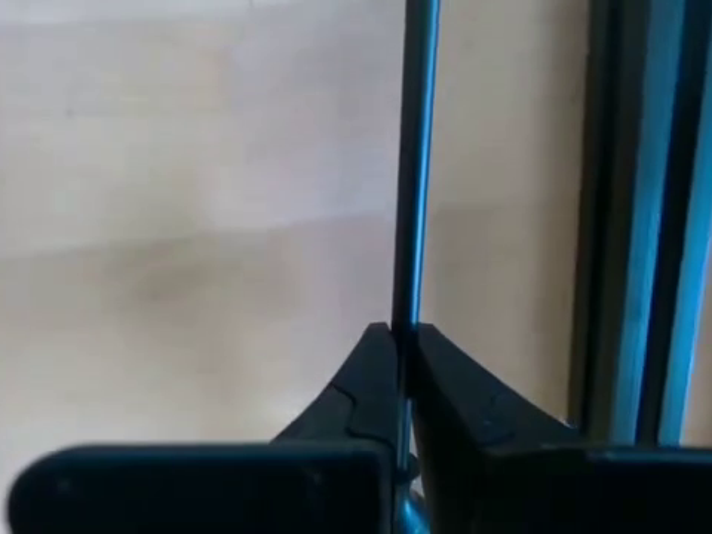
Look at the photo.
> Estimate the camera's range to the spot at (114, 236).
Roughly 4.4in.
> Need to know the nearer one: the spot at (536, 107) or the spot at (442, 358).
The spot at (442, 358), it seems.
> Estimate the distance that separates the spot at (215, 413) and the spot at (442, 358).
It comes to 2.8in.
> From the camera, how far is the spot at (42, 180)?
Looks like 4.2in.
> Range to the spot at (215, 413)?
The depth is 5.1in.
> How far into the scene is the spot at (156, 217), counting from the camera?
Maybe 4.4in.
